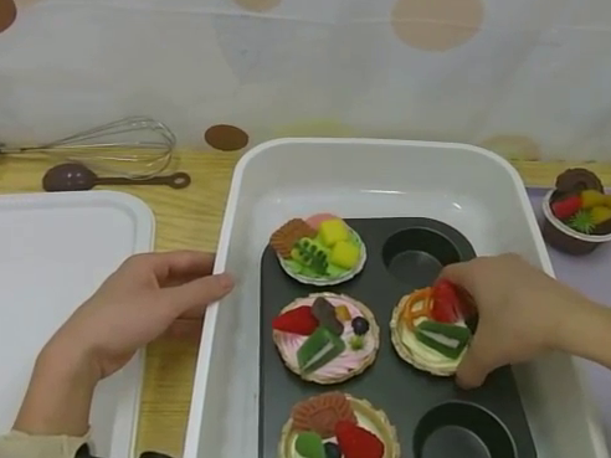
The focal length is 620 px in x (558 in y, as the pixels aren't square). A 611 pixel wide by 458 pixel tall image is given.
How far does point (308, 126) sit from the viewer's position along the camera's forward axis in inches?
23.52

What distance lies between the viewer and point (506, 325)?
37.1 centimetres

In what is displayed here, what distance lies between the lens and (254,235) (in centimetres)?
55.5

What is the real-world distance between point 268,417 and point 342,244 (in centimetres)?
14.6

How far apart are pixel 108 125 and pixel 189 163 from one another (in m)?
0.087

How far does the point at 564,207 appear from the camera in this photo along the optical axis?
0.517 meters

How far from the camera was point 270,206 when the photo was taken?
566mm

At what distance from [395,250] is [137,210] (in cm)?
23.5

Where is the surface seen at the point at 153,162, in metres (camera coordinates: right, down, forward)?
(-0.146, -0.072, 0.595)

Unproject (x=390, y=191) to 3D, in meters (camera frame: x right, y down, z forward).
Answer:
(0.079, -0.038, 0.563)

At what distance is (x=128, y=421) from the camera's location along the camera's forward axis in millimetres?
455

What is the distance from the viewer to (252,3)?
1.564 feet

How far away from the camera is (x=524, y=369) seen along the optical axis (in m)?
0.462

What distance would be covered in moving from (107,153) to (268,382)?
0.300 meters

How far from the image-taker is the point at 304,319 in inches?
17.31

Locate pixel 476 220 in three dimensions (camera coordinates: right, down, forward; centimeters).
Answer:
(15.5, -0.9, 55.2)

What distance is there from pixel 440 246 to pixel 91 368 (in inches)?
11.25

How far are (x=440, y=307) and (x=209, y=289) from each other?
0.534 ft
